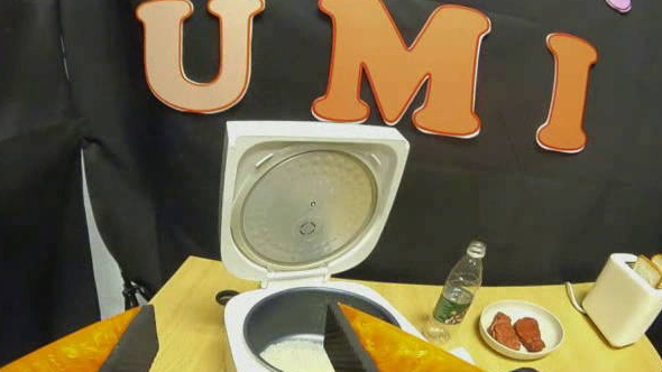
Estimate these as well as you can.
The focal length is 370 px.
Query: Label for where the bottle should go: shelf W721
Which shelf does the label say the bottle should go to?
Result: Shelf W721
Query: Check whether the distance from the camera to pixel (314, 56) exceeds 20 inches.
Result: yes
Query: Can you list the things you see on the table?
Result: Rice cooker, bottle, plate of food, toaster with bread
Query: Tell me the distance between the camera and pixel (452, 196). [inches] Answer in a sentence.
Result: The camera is 29.8 inches from pixel (452, 196).
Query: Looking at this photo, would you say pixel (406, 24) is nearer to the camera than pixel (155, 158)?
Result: yes
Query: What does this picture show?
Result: It shows a gripper in front of an open rice cooker on a wooden table, with a bottle, a plate of food and a toaster beside it.
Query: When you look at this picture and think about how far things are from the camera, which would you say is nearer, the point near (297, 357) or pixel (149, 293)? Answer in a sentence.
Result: The point near (297, 357) is the nearer one.
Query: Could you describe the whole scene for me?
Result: An open white rice cooker with white rice inside stands on a light wooden table, next to a clear bottle, a plate with two reddish-brown pieces of food and a white toaster holding bread. Behind the table hangs a black cloth with large orange and peach letters on it. Two orange and black gripper fingers reach in from the bottom of the view.
